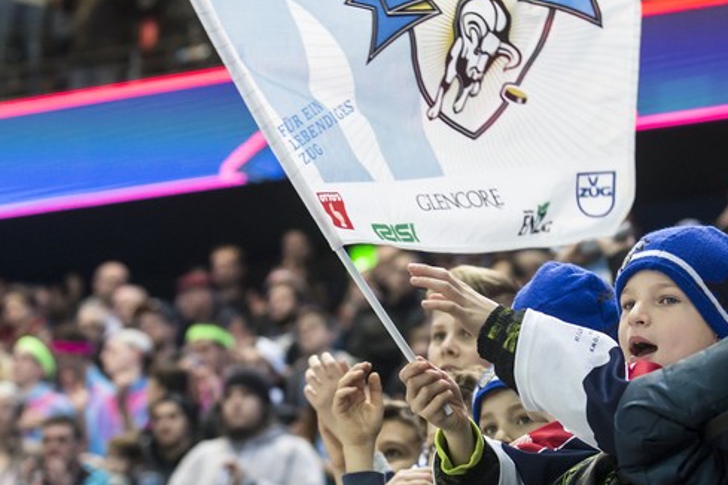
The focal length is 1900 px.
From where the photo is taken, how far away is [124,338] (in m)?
9.82

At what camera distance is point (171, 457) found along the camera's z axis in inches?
332

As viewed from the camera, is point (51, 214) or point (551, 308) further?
point (51, 214)

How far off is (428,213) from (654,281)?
2.04 feet

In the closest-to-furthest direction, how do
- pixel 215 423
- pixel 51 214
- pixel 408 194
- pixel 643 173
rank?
pixel 408 194 < pixel 215 423 < pixel 643 173 < pixel 51 214

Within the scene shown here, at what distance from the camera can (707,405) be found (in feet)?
8.92

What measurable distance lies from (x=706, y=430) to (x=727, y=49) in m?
8.47

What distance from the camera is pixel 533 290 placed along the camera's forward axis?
3.58 meters

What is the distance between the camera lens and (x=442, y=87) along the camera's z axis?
12.3 feet

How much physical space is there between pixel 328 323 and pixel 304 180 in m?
5.83

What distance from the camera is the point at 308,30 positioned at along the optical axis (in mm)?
3735

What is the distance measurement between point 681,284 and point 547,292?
0.47m

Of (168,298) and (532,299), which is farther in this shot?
(168,298)

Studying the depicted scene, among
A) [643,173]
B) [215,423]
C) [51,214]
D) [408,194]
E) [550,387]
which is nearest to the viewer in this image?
[550,387]

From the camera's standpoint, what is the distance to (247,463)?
7.45 m

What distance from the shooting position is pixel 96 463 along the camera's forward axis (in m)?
8.44

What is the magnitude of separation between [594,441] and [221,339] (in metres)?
6.81

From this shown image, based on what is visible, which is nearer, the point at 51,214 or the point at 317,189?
the point at 317,189

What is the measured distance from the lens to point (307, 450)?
285 inches

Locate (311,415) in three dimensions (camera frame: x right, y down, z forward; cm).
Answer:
(-20, 66, 724)

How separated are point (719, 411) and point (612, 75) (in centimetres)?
119

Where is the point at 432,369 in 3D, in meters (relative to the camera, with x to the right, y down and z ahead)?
(0.12, 0.22, 3.30)

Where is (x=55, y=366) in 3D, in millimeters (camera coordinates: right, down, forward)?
(-1702, 688, 10556)
